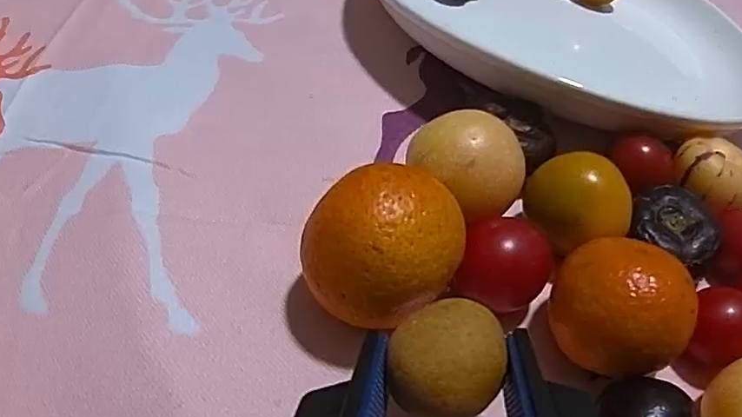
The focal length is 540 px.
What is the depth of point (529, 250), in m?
0.154
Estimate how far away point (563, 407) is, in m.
0.087
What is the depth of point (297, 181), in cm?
19.0
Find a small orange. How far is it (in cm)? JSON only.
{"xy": [623, 303], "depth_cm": 13.5}
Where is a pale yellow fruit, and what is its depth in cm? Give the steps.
Location: (468, 150)
Edges: (433, 121), (514, 199)
Apparent span = √((514 - 433)² + (199 - 121)²) = 112 px
Real span ≈ 3.6 cm
Distance from the camera = focal length · real span / apparent span = 540 · 3.6 / 112 = 17.4 cm
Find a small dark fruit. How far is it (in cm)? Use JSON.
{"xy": [647, 409], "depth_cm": 12.3}
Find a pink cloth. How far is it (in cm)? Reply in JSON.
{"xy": [111, 303], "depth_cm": 13.7}
